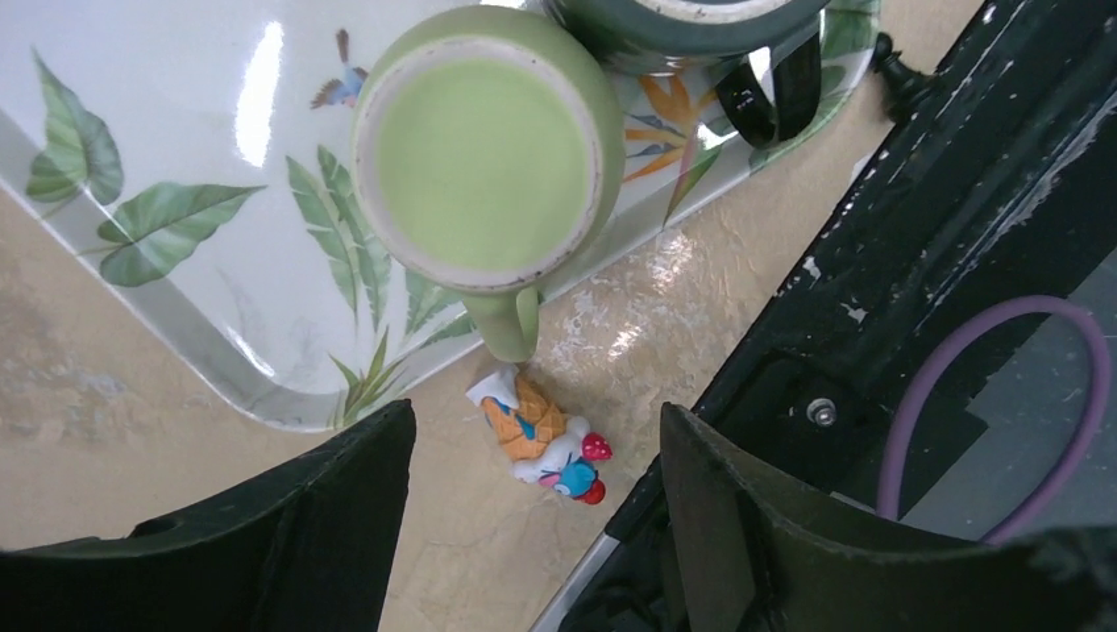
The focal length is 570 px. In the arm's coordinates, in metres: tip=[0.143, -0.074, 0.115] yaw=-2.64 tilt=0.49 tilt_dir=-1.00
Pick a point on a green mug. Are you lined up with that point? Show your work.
Green mug: pixel (490, 128)
Going straight down, the gripper lands at: (554, 303)
Gap right in the picture ≈ -0.009 m
Gap up in the picture ≈ 0.070 m
Picture right, in the arm's axes = (cos(yaw), sin(yaw)) = (cos(-2.64), sin(-2.64)) = (-0.877, -0.481)
Picture up, in the arm's axes = (-sin(yaw), cos(yaw)) = (0.481, -0.877)
Move = gap right × picture right + gap up × picture up = -0.009 × (-0.877, -0.481) + 0.070 × (0.481, -0.877) = (0.042, -0.057) m
Goal = tip + move = (0.143, -0.074) + (0.042, -0.057) = (0.185, -0.131) m
Distance to move = √(0.042² + (-0.057)²) = 0.071 m
Lined up (within 0.02 m)? 0.071 ≥ 0.02, so no
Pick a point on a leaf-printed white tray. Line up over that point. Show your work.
Leaf-printed white tray: pixel (175, 104)
Going straight down, the gripper lands at: (554, 303)
Gap right in the picture ≈ -0.147 m
Gap up in the picture ≈ 0.076 m
Picture right, in the arm's axes = (cos(yaw), sin(yaw)) = (cos(-2.64), sin(-2.64)) = (-0.877, -0.481)
Picture up, in the arm's axes = (-sin(yaw), cos(yaw)) = (0.481, -0.877)
Move = gap right × picture right + gap up × picture up = -0.147 × (-0.877, -0.481) + 0.076 × (0.481, -0.877) = (0.165, 0.004) m
Goal = tip + move = (0.143, -0.074) + (0.165, 0.004) = (0.308, -0.070) m
Distance to move = √(0.165² + 0.004²) = 0.165 m
Lined up before the move (within 0.02 m)? 0.165 ≥ 0.02, so no
